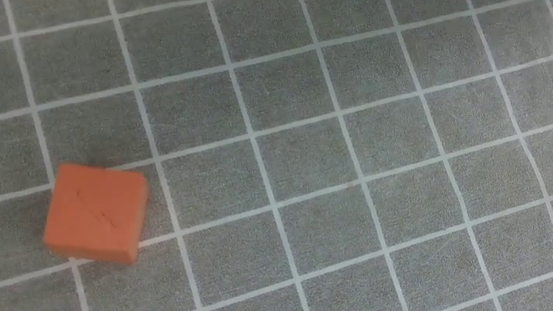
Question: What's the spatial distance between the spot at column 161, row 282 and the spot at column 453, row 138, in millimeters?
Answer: It comes to 172 mm.

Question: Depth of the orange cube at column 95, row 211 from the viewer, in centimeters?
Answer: I'd estimate 31.3 cm.

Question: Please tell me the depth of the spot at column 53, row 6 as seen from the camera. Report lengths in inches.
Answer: It's roughly 14.7 in from the lens.

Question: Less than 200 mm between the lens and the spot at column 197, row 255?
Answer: no

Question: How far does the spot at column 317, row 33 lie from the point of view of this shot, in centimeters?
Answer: I'd estimate 38.9 cm.

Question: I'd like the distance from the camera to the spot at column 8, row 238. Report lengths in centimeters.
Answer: Looks like 33.6 cm.

